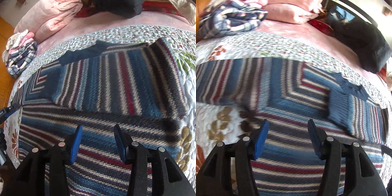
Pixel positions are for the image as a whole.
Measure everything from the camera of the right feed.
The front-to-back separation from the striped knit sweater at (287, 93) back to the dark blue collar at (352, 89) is 3.1 inches.
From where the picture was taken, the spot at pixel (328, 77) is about 10.6 inches away.
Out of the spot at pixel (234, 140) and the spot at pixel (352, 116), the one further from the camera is the spot at pixel (352, 116).
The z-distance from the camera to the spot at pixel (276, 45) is 11.8 inches.
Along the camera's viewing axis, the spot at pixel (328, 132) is 7.5 inches out.
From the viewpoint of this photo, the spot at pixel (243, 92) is 6.8 inches away.
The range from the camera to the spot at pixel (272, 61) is 9.5 inches.
